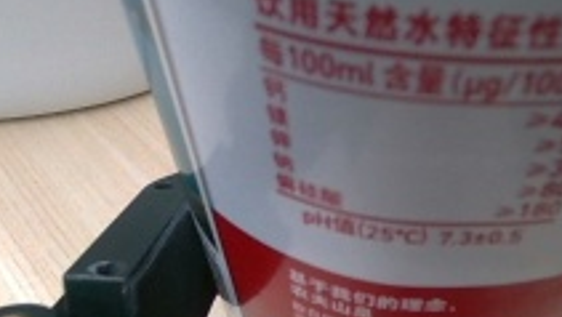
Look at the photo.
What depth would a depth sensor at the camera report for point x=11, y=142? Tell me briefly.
204 millimeters or so.
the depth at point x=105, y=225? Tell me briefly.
Somewhere near 176 millimeters.
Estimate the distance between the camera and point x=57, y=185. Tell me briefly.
Depth: 188 millimeters.
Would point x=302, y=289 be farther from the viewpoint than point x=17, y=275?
no
